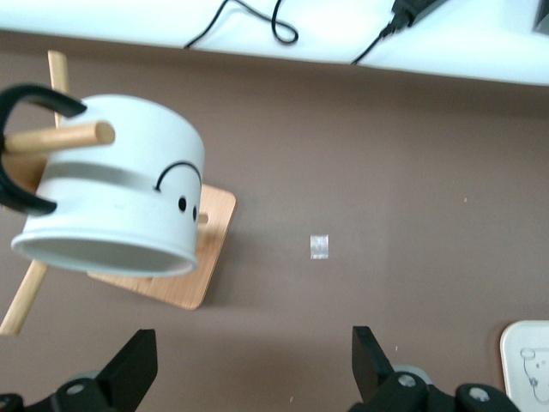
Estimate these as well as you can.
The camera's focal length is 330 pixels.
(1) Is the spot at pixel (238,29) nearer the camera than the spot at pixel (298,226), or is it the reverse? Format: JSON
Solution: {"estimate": "spot at pixel (298,226)"}
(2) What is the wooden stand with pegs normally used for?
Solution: It is used for hanging mugs or cups.
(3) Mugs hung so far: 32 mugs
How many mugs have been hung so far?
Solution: So far, 32 mugs have been hung.
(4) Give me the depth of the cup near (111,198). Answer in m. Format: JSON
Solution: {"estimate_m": 0.158}
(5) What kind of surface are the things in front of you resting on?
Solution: A plain brown surface
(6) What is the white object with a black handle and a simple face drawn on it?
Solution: A mug
